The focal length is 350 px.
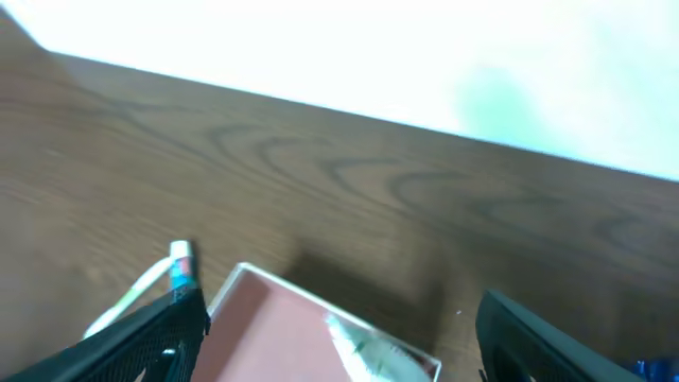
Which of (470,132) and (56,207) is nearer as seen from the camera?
(470,132)

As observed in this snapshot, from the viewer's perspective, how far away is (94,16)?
58.3 cm

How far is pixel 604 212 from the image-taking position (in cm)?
39.6

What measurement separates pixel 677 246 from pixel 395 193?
30.6 cm

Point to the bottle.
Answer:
(373,351)

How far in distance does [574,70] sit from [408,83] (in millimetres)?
175

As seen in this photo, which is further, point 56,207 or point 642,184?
point 56,207

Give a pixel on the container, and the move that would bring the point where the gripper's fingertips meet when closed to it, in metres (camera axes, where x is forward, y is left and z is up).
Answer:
(278, 331), offset (0.276, 0.062, -0.119)

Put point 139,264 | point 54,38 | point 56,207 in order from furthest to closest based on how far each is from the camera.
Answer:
point 54,38
point 56,207
point 139,264

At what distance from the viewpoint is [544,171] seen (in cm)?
43.3

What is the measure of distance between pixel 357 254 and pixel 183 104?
1.315ft

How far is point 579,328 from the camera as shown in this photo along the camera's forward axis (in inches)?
13.31

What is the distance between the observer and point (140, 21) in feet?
1.788

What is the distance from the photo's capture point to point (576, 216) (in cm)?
39.8

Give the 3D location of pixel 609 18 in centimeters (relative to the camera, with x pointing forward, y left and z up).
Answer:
(29.3, -23.5, 14.7)

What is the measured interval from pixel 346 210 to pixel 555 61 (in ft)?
0.905

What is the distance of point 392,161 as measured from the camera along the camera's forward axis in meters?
0.470

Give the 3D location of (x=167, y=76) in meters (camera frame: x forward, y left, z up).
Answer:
(0.627, 0.310, 0.206)

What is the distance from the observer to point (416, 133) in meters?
0.490
